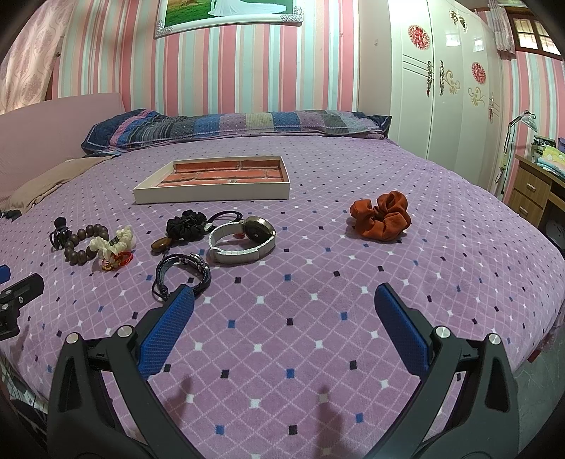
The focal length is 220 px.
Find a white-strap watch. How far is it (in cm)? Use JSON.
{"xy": [256, 228], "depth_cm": 26.1}
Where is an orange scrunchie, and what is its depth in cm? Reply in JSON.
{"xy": [381, 222], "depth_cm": 28.2}
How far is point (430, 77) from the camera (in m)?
1.07
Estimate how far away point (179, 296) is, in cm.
9.4
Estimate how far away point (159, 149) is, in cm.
104.5
